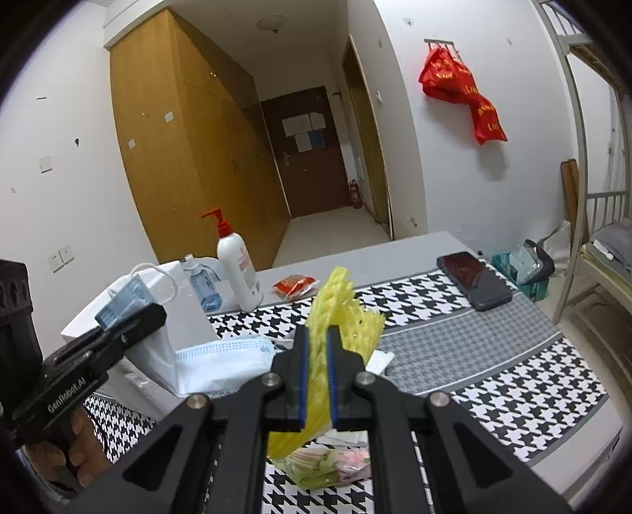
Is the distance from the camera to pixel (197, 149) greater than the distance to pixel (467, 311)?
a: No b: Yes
b
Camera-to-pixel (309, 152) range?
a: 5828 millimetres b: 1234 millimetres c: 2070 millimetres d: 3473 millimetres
d
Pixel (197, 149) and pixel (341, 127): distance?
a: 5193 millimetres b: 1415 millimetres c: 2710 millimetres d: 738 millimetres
c
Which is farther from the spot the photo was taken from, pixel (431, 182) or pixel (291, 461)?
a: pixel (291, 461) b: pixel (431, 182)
b
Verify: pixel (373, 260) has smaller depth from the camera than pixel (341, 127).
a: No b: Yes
b
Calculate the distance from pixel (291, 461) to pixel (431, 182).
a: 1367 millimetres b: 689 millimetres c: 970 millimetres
a
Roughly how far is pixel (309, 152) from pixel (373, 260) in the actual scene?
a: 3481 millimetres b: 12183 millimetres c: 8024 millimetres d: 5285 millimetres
a
